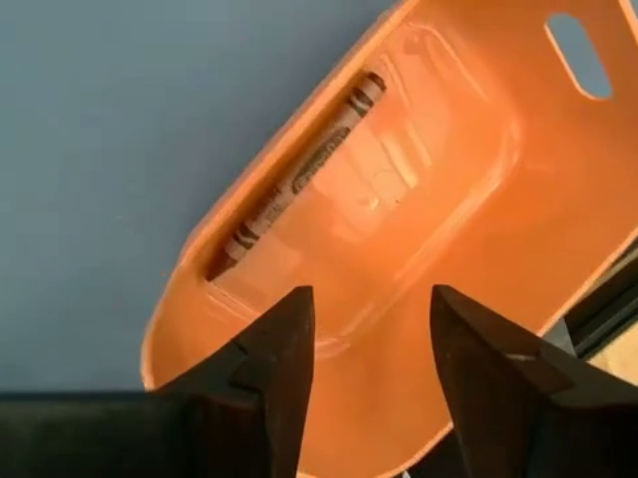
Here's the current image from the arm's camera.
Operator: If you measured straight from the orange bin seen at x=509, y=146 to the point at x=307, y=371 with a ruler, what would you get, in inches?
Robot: Looks like 5.2 in.
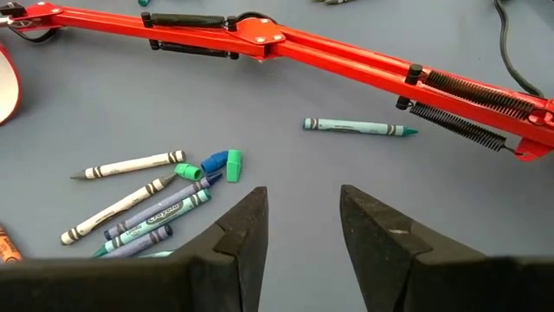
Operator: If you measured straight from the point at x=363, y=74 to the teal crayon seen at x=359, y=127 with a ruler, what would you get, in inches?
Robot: Looks like 1.8 in.
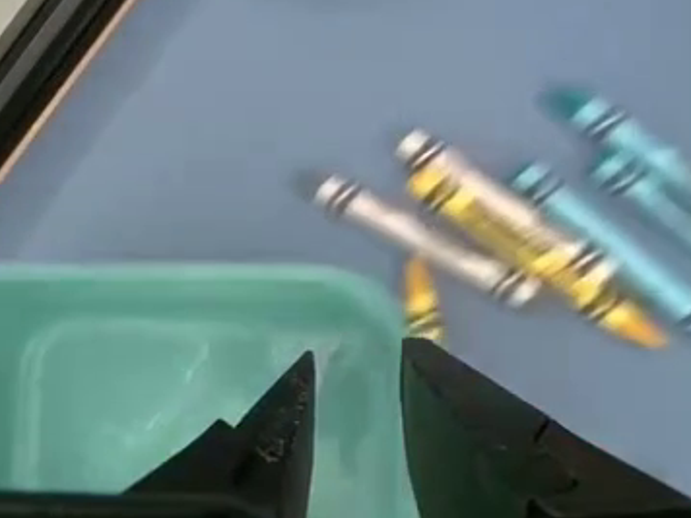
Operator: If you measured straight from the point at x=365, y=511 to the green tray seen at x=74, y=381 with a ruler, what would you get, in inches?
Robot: Looks like 4.4 in.
